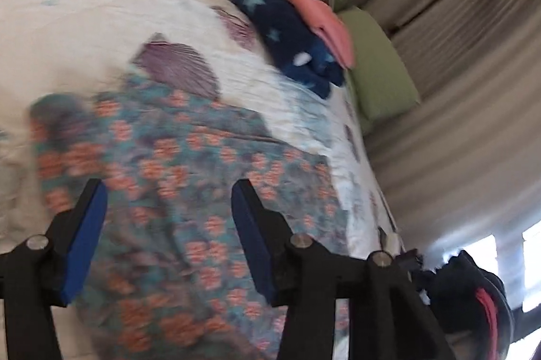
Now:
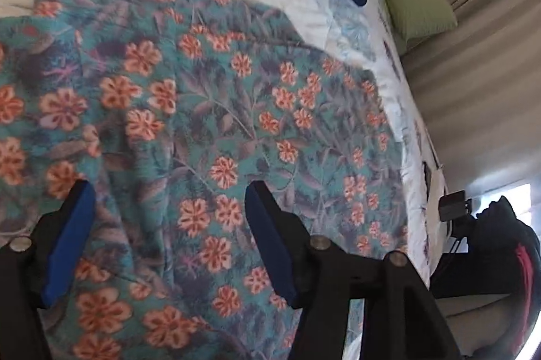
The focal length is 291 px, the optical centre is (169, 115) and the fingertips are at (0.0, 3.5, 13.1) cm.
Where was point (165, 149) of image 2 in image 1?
[180, 208]
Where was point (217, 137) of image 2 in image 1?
[210, 203]
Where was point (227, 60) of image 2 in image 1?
[218, 152]
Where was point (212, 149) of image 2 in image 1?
[207, 211]
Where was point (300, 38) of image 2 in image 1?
[269, 135]
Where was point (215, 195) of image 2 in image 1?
[208, 240]
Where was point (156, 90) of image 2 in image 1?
[175, 171]
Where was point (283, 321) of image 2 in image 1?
[256, 330]
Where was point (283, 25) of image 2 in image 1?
[257, 125]
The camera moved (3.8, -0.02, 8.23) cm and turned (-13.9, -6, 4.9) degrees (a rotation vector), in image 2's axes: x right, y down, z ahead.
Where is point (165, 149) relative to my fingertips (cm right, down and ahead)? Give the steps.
In image 1: (180, 208)
Lens distortion: small
With the camera's turn undone = (180, 208) rotated by (13.9, 6, -4.9) degrees = (214, 133)
Parallax in x = 214 - 165 = 49 px
Pixels from centre = 214 - 169 = 45 px
Depth = (focal length × move right - pixels from centre × move ahead) / parallax = (291 × 3.8 - 45 × 8.23) / 49 = (1105.8 - 370.35) / 49 = 735.45 / 49 = 15.0 cm
Right of the camera = (x - centre x) × depth / focal length = (165 - 169) × 15.0 / 291 = -0.2 cm
Down from the camera = (y - centre y) × depth / focal length = (149 - 115) × 15.0 / 291 = 1.8 cm
Offset = (right, down, depth) - fingertips = (-0.2, 1.8, 15.0) - (0.0, 3.5, 13.1) = (-0.2, -1.7, 1.9) cm
Between the fingers? no
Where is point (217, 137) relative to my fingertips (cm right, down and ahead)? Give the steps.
In image 1: (210, 203)
Lens distortion: too large to triangulate
Depth ≈ 16.7 cm
Right of the camera = (x - centre x) × depth / focal length = (217 - 169) × 16.7 / 291 = 2.8 cm
Down from the camera = (y - centre y) × depth / focal length = (137 - 115) × 16.7 / 291 = 1.3 cm
Offset = (right, down, depth) - fingertips = (2.8, 1.3, 16.7) - (0.0, 3.5, 13.1) = (2.8, -2.2, 3.6) cm
Between the fingers? no
